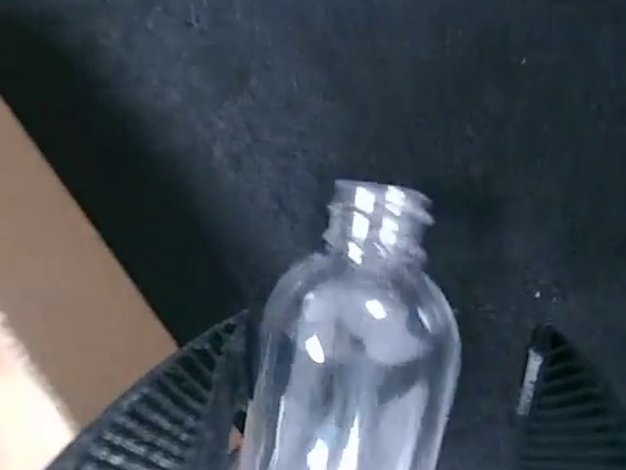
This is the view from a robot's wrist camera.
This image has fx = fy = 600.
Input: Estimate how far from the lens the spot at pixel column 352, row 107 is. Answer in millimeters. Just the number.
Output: 140
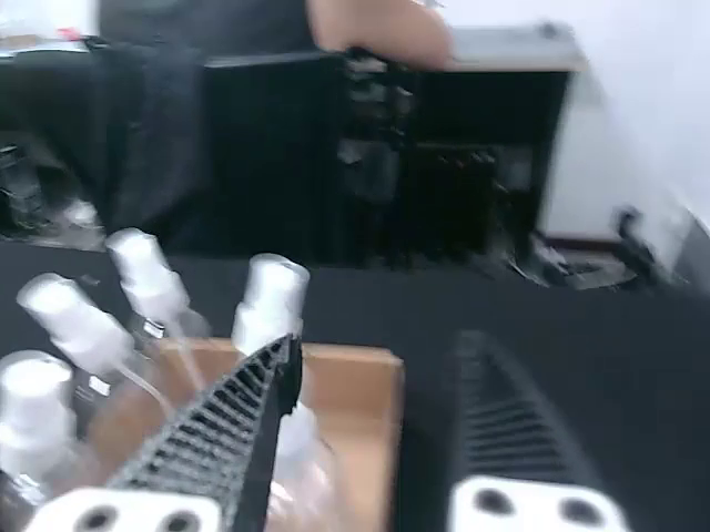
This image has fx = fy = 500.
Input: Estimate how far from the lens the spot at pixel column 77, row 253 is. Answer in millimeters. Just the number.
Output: 467
